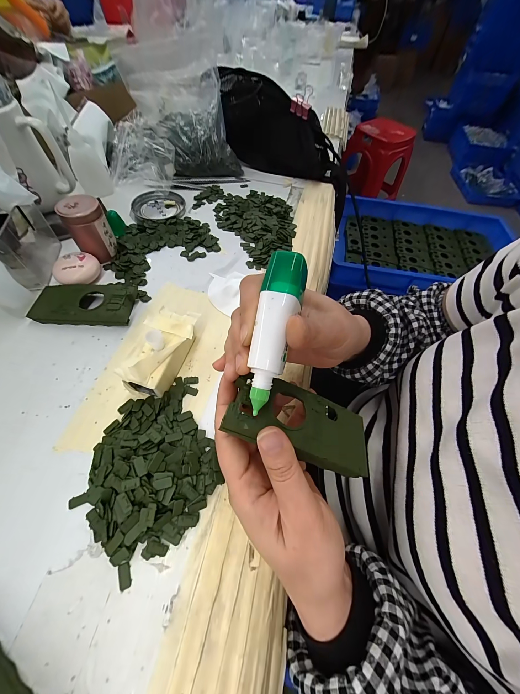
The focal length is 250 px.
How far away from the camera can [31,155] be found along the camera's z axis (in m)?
0.325

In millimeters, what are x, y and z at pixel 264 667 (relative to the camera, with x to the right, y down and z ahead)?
(2, 193, 151)

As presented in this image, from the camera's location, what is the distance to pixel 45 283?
0.295m

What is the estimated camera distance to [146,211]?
39.8 centimetres

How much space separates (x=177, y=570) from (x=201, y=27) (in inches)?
27.29

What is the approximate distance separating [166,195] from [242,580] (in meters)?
0.489

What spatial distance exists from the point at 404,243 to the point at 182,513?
920mm

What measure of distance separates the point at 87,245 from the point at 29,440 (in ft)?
0.739

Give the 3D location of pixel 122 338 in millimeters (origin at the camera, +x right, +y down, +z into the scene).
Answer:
(-148, -9, 270)

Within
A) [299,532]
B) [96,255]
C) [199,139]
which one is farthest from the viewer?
[199,139]

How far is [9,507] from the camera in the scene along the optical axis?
0.188 meters

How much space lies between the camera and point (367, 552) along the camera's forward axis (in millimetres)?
196

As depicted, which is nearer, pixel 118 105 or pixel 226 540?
pixel 226 540

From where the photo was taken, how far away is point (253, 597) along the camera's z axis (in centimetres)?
16.7

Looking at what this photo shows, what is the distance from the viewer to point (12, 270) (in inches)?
10.54

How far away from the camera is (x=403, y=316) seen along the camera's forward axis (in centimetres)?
28.3

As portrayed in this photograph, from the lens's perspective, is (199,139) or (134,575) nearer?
(134,575)

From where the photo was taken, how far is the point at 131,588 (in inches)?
6.66

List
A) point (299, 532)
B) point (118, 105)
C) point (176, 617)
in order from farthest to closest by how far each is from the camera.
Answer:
point (118, 105), point (176, 617), point (299, 532)

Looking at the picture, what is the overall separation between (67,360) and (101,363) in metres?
0.035

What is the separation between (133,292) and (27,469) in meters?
0.182

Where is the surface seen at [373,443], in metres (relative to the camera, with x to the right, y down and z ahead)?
(0.132, 0.112, 0.291)
